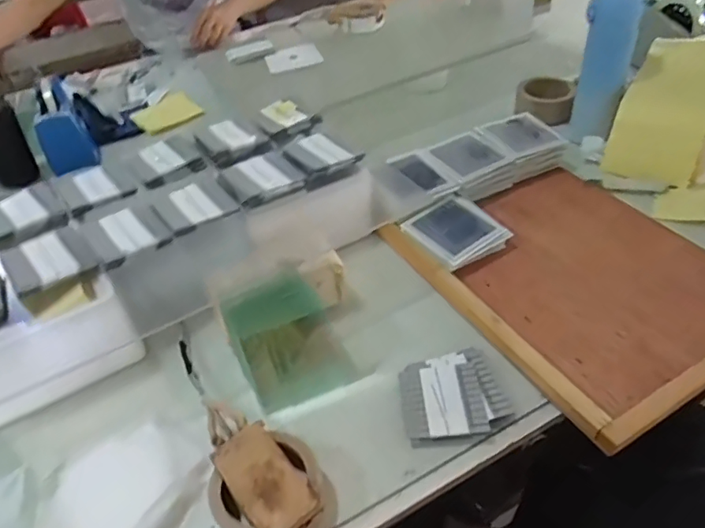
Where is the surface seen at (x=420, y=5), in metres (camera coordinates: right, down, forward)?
(0.159, -0.603, 1.253)

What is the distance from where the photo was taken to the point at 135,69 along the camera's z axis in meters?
1.336

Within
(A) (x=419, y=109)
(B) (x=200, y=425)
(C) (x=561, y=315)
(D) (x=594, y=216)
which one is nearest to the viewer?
(B) (x=200, y=425)

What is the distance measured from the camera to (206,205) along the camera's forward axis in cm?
62.4

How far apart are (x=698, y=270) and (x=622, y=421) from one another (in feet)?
0.815

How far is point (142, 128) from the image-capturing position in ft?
3.467

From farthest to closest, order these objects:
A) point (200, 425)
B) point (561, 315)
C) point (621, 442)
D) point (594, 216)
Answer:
point (594, 216) → point (561, 315) → point (200, 425) → point (621, 442)

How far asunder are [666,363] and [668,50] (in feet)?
1.697

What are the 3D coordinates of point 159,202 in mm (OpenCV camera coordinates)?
(-227, -73, 634)

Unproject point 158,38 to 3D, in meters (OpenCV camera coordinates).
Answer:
(-0.562, -0.655, 1.562)

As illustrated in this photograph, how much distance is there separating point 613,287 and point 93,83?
121.3cm

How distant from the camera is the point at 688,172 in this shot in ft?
2.478

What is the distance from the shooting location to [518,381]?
0.553 m

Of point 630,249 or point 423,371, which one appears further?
point 630,249

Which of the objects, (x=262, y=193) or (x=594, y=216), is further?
(x=594, y=216)

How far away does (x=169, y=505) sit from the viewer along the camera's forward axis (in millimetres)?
470

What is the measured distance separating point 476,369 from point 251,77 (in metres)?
0.715

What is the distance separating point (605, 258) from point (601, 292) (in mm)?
59

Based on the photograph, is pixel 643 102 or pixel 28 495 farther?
pixel 643 102

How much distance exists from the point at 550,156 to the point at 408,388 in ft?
1.431

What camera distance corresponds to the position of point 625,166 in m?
0.803

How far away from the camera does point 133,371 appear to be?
0.608 m

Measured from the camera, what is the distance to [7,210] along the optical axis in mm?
646
